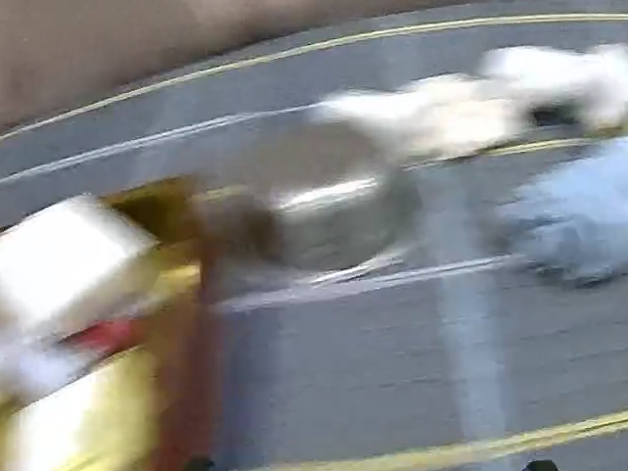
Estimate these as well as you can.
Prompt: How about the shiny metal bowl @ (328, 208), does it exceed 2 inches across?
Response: Yes.

